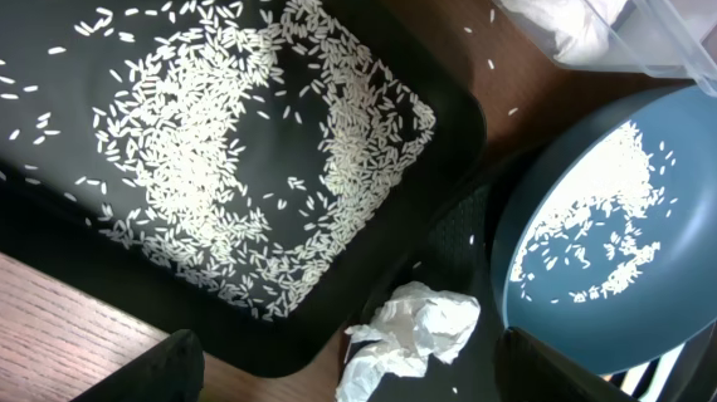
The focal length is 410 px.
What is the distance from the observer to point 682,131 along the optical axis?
0.26 metres

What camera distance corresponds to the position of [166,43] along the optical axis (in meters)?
0.19

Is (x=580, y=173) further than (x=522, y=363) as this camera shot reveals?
Yes

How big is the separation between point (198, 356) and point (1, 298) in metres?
0.19

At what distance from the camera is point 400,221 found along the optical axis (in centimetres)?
24.2

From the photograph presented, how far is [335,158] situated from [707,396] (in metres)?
0.40

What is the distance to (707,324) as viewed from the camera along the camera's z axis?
0.948 ft

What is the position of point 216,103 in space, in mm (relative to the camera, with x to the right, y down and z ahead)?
(-72, -50, 208)

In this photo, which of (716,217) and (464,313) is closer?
(464,313)

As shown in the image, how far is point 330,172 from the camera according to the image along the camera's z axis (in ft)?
0.77

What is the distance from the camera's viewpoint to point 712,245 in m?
0.30

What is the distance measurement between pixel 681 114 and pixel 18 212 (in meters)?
0.37

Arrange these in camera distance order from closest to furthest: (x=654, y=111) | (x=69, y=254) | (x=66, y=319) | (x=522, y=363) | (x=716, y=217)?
(x=522, y=363)
(x=69, y=254)
(x=66, y=319)
(x=654, y=111)
(x=716, y=217)

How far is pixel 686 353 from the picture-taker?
1.188 feet

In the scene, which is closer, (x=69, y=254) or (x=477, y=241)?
(x=69, y=254)

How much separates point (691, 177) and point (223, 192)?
0.31 metres

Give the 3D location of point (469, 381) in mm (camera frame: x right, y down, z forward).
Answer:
(83, 135, 304)

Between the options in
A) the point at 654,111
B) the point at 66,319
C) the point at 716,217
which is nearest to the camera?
the point at 66,319

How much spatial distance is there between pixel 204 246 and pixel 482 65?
0.19 meters

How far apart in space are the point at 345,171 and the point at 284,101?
0.169ft

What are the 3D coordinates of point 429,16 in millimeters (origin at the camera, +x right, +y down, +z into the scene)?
(39, -102, 228)

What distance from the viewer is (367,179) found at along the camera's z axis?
24.1cm

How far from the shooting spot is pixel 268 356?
22.9 centimetres
